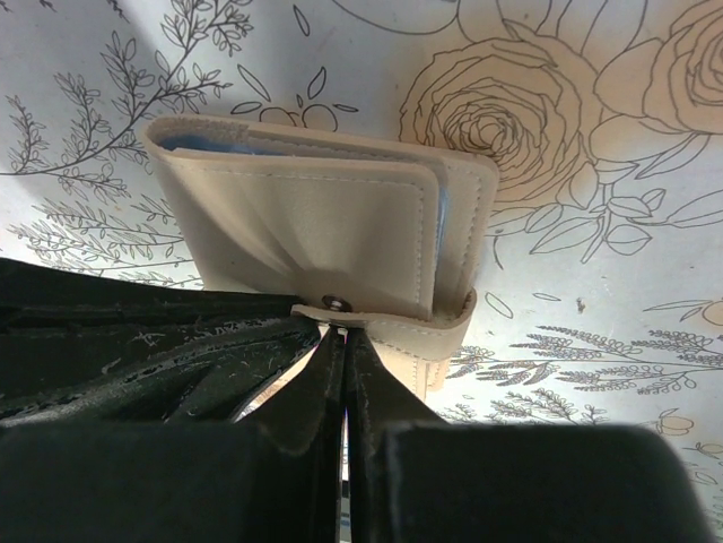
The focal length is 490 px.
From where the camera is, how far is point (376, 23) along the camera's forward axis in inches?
3.58

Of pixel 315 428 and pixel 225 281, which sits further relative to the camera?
pixel 225 281

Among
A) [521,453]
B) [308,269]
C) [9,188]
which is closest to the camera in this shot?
[521,453]

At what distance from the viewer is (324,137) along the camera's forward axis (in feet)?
0.36

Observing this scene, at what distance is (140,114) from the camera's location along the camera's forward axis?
0.401ft

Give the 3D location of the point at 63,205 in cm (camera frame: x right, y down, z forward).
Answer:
(-10.0, -2.2, 16.1)

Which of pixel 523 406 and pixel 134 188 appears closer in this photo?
pixel 134 188

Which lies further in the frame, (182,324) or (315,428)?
(182,324)

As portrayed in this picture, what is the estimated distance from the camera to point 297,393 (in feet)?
0.31

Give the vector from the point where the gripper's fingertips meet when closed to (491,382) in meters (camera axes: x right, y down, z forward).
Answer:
(0.051, 0.020, 0.026)

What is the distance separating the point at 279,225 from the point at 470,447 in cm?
9.0

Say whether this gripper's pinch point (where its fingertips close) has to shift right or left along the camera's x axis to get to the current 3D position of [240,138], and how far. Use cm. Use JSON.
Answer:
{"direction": "left", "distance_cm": 2.4}

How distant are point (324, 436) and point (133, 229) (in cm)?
12.0

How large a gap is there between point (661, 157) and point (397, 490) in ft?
0.31

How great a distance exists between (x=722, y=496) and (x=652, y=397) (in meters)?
0.08

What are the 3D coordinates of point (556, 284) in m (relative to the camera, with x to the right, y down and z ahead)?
(0.051, 0.003, 0.130)

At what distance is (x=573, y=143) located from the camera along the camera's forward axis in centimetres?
9.9

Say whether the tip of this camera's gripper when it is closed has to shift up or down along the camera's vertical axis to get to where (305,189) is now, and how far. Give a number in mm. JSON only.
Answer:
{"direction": "up", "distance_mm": 38}

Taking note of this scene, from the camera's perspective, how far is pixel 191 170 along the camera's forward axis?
107 millimetres

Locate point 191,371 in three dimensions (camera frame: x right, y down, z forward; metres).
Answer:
(-0.040, 0.023, 0.112)

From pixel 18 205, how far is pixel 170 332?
0.11 metres

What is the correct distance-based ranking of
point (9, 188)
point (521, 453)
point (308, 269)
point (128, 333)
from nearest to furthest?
1. point (521, 453)
2. point (128, 333)
3. point (308, 269)
4. point (9, 188)

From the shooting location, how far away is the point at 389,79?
0.324 feet

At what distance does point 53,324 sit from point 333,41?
0.08 meters

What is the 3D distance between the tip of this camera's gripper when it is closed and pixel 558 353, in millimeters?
66

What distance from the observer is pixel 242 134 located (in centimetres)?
11.3

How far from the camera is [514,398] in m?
0.18
